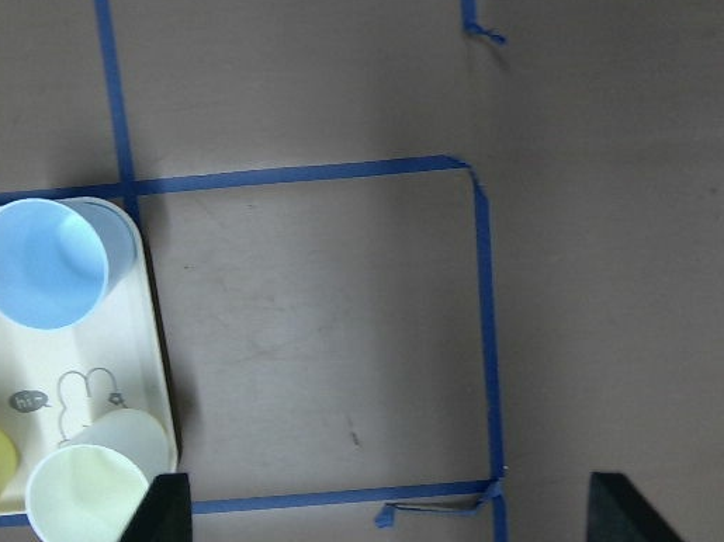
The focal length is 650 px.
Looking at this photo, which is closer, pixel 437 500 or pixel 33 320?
pixel 33 320

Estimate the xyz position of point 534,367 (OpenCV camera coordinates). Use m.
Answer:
(0.124, 0.069, 0.474)

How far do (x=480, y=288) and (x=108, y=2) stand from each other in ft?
1.037

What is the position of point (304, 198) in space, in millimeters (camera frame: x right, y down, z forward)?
(-40, -50, 447)

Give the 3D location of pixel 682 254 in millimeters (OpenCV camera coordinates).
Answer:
(224, -11, 461)

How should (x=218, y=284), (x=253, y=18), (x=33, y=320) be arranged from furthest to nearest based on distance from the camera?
1. (x=218, y=284)
2. (x=253, y=18)
3. (x=33, y=320)

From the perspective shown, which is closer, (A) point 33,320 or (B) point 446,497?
(A) point 33,320

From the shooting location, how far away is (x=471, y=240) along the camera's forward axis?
455mm

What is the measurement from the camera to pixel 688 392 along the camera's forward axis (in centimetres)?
48.0

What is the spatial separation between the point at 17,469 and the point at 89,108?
270mm

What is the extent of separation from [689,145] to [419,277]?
0.668 ft

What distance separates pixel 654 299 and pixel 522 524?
193mm

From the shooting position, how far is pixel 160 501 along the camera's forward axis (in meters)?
0.130

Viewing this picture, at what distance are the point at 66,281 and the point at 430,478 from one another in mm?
295

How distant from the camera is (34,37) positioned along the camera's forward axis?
0.422 m

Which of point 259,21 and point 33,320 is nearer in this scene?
point 33,320

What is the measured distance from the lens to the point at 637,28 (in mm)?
431

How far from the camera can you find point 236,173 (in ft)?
1.452

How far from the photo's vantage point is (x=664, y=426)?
485 mm

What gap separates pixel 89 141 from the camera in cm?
43.7

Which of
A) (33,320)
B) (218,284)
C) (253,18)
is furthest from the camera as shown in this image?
(218,284)

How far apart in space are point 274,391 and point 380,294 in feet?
0.342

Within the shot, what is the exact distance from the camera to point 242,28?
42.5 cm
